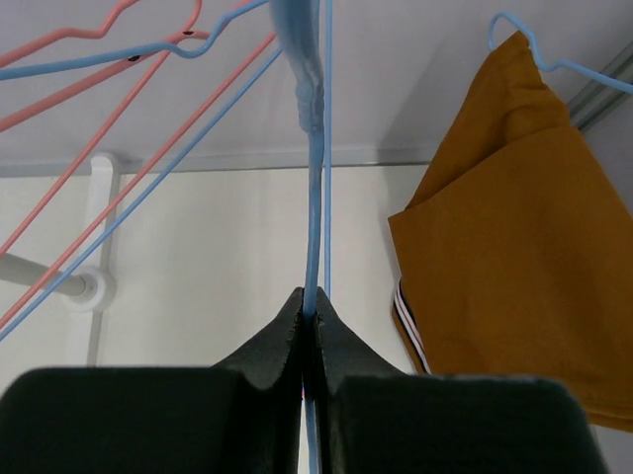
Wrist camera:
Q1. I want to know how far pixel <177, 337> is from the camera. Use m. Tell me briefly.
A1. Pixel <177, 337> lies at roughly 0.483 m from the camera.

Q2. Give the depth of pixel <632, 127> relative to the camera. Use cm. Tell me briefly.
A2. Along the camera's viewing axis, pixel <632, 127> is 41.1 cm out.

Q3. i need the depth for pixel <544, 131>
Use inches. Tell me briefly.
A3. Relative to the camera, pixel <544, 131> sits at a depth of 11.1 in.

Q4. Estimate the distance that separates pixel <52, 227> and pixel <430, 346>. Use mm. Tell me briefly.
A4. Measured in 3D, the distance from pixel <52, 227> to pixel <430, 346> is 514 mm.

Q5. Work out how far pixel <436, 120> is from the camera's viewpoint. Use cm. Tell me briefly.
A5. In camera coordinates, pixel <436, 120> has a depth of 50.0 cm.

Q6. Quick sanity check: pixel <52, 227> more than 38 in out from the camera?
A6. no

